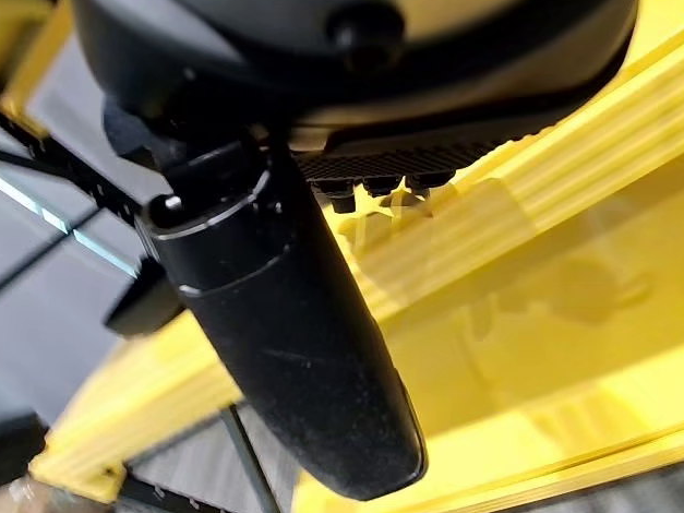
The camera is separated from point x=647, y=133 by 4.9 inches.
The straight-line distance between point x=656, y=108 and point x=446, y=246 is 3.6 inches.
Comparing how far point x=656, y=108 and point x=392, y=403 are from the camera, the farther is point x=656, y=108.
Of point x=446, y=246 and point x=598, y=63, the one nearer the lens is point x=598, y=63.
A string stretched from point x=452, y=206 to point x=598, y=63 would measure 3.8 inches.
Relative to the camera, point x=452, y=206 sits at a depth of 5.8 inches.
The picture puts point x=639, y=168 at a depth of 5.2 inches.
